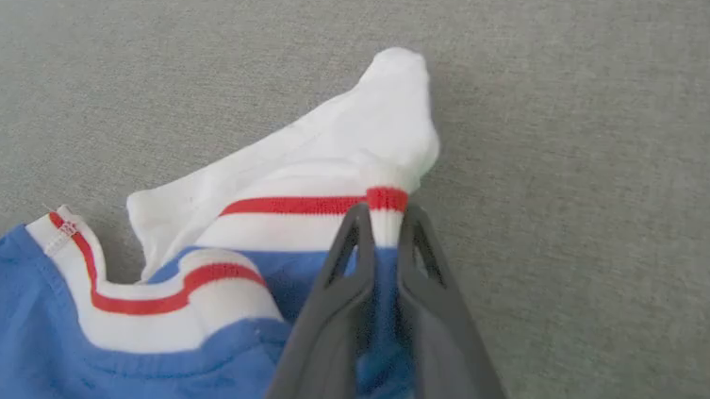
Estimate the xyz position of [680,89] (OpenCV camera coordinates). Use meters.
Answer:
(0.127, -0.042, 0.168)

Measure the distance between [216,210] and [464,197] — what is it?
3.90 inches

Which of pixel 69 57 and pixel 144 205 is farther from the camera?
pixel 69 57

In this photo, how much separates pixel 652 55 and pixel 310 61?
161 mm

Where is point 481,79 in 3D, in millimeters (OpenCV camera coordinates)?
(56, -53, 200)

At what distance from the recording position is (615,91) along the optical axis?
0.176 metres

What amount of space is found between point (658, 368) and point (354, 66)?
176mm

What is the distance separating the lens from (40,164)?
0.894 feet

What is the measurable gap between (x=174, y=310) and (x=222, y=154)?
10.1 cm

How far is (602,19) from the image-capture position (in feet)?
0.648

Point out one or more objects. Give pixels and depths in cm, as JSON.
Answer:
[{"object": "garment", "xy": [68, 366], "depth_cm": 18.2}]

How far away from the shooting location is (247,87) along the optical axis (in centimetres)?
24.7

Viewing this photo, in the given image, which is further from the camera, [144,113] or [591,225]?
[144,113]

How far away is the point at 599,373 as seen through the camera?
0.443ft

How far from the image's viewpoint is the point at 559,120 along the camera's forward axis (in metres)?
0.178

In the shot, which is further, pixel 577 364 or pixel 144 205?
pixel 144 205

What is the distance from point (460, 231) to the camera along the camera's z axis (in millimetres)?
169

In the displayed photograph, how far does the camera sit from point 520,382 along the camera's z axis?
14.1cm
